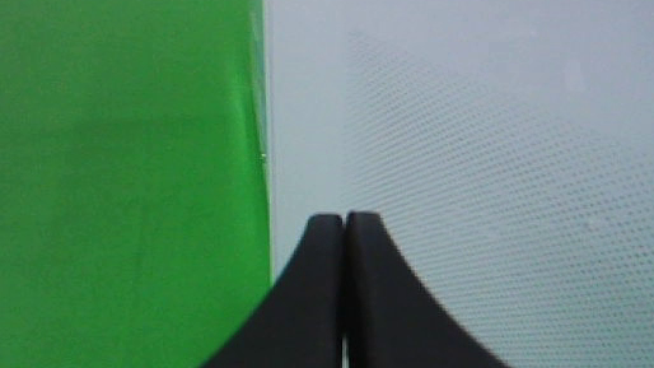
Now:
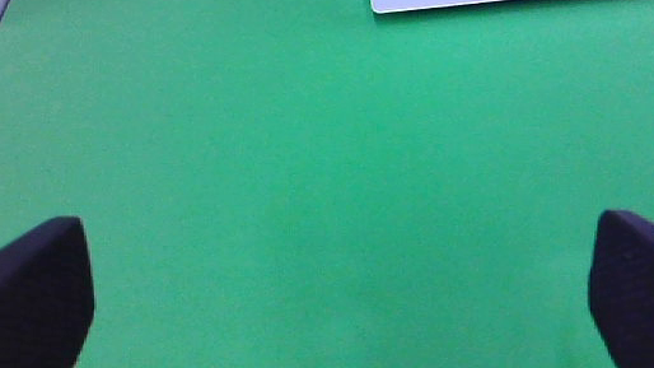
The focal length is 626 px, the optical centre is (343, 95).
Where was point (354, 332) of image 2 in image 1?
out of view
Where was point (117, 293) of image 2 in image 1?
out of view
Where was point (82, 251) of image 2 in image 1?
on the gripper
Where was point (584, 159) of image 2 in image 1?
out of view
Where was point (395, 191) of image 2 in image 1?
out of view
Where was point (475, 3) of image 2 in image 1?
hidden
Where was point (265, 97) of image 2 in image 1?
out of view
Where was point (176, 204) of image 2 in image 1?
out of view
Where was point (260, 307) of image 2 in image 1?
out of view
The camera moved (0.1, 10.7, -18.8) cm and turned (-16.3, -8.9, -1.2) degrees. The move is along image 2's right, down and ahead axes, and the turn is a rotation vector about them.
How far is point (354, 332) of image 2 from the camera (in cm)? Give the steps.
In image 1: out of view, so can't triangulate
Estimated depth ≈ 37.2 cm
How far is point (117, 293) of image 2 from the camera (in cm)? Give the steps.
In image 1: out of view, so can't triangulate
Estimated depth ≈ 40.4 cm
